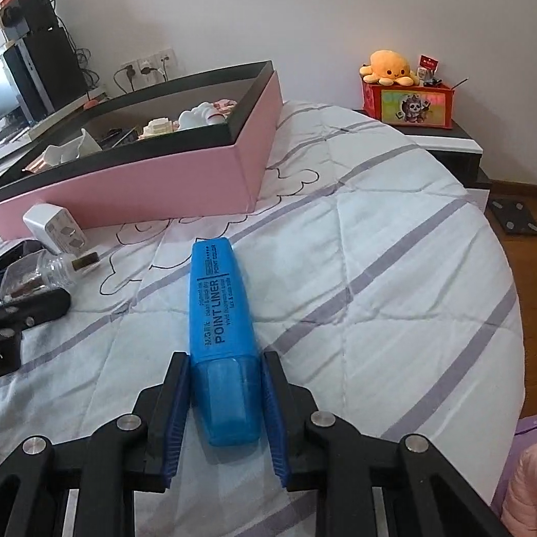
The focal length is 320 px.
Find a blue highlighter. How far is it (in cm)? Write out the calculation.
Location: (224, 352)
Edges: (189, 344), (254, 339)
Apparent size = sqrt((254 - 189)^2 + (344 - 339)^2) = 65 px
True size ≈ 2.4 cm
Depth = focal length * true size / apparent size = 320 * 2.4 / 65 = 11.8 cm
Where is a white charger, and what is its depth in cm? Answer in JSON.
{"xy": [50, 224], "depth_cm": 19.4}
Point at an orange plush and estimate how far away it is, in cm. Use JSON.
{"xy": [387, 69], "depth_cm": 76.3}
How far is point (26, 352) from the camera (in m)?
0.158
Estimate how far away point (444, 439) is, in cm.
7.7
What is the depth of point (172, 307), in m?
0.152
